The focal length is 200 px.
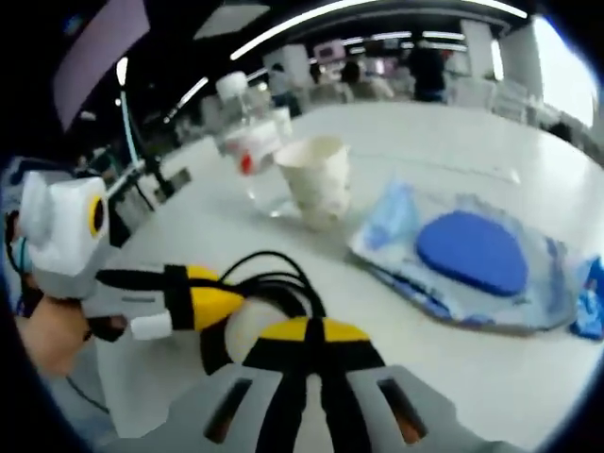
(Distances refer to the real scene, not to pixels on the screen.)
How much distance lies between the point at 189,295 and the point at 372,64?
3.520m

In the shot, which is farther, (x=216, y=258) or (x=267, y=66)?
(x=267, y=66)

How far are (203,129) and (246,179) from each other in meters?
5.550

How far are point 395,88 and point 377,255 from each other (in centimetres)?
331.9

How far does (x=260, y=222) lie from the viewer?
0.819 feet

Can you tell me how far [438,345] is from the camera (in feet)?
0.314

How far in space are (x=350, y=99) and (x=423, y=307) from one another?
262.4 centimetres

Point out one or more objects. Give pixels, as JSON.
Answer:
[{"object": "cable", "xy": [269, 283]}]

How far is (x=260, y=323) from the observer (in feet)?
0.475

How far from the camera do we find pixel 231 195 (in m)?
0.341

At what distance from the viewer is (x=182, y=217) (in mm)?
345

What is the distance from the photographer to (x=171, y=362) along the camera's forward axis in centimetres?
12.4

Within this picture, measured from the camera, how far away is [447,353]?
0.089 m

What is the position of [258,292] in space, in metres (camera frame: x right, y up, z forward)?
(-0.046, -0.053, 0.163)

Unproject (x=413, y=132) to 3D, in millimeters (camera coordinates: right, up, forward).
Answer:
(228, 217, 366)

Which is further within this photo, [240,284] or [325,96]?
[325,96]

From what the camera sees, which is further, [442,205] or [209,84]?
[209,84]

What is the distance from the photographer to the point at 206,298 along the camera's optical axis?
12.5 centimetres
